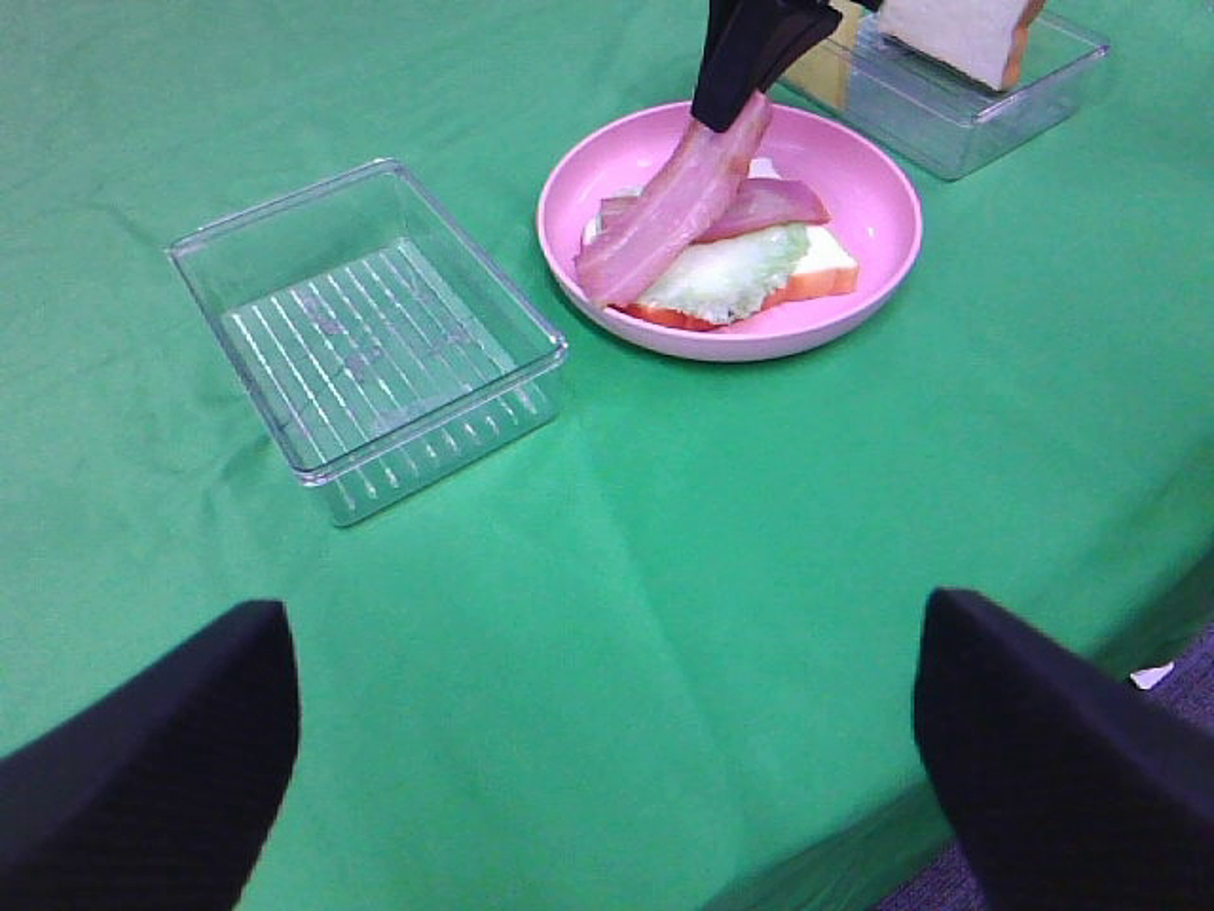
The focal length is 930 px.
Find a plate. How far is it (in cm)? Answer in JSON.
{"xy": [865, 190], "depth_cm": 54.8}
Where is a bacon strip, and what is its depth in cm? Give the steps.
Location: (689, 194)
Edge pixels: (593, 301), (766, 99)
Size in pixels = √((766 - 593)² + (301 - 99)²) = 266 px
True size ≈ 13.0 cm
Distance = focal length · true size / size in pixels = 930 · 13.0 / 266 = 45.5 cm
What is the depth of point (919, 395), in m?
0.467
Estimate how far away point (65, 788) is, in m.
0.076
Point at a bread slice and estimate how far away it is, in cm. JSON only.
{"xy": [975, 37], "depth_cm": 62.4}
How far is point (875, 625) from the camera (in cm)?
38.8
